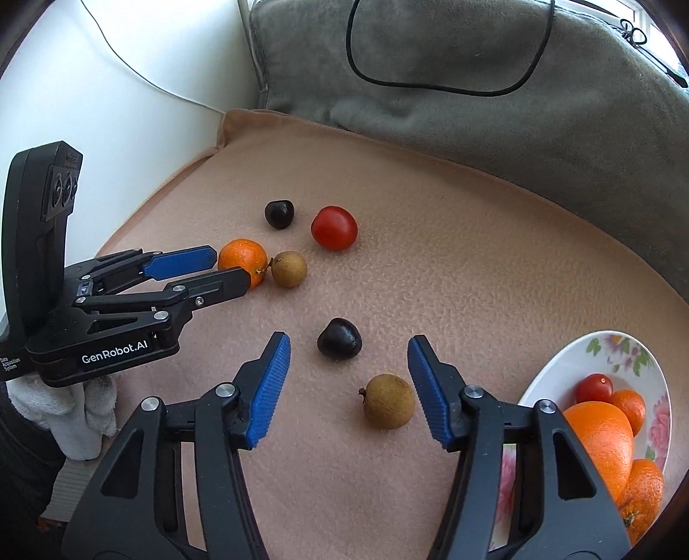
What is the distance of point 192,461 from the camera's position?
114mm

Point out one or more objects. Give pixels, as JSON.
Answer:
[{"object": "floral plate", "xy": [620, 349]}]

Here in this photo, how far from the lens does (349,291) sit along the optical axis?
17.8 centimetres

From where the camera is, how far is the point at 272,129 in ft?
1.003

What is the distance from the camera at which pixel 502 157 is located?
17.9 centimetres

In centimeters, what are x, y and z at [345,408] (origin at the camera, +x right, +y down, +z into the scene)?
(0.0, 7.6, 13.5)

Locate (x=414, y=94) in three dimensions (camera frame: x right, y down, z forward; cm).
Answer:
(6.4, -16.3, 20.0)

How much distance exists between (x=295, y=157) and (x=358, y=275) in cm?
17.5

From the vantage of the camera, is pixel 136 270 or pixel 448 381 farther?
pixel 136 270

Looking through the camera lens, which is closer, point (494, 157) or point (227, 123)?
point (494, 157)

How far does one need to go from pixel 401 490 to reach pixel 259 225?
0.741 feet

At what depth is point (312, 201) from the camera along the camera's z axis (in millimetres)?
234

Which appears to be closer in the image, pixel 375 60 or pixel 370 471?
pixel 370 471

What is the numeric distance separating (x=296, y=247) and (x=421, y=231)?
9.8 centimetres

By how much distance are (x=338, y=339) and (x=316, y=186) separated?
15.7cm

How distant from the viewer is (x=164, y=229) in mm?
242

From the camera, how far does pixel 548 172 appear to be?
0.519 ft

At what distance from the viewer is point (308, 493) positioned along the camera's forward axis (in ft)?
0.343
